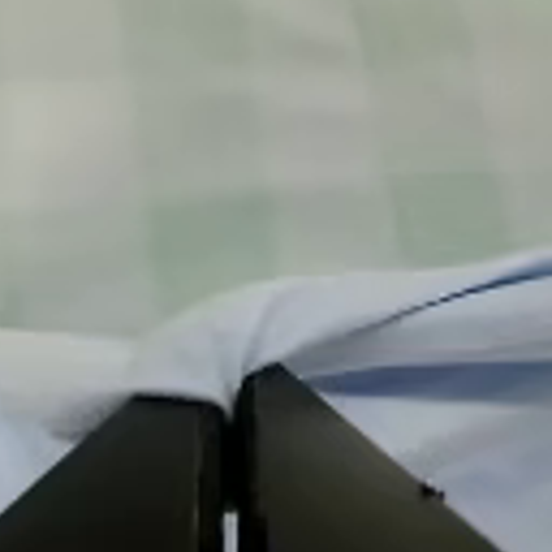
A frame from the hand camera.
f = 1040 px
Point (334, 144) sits 32.2 cm from the camera.
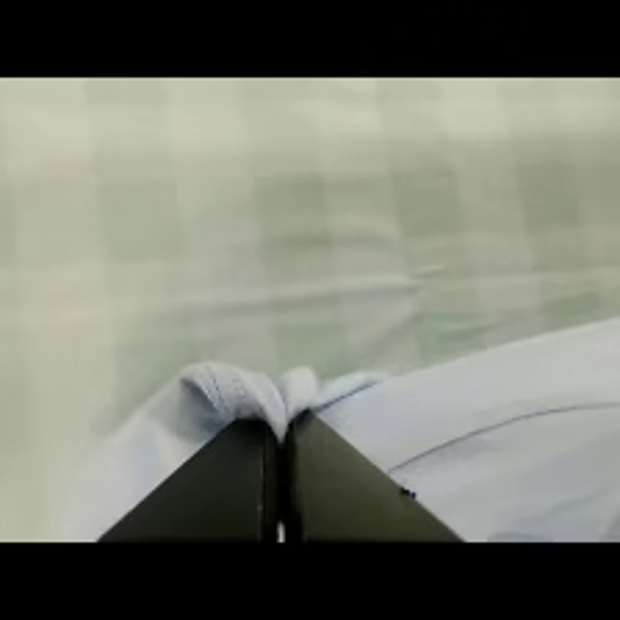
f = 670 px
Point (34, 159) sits 31.4 cm from the camera.
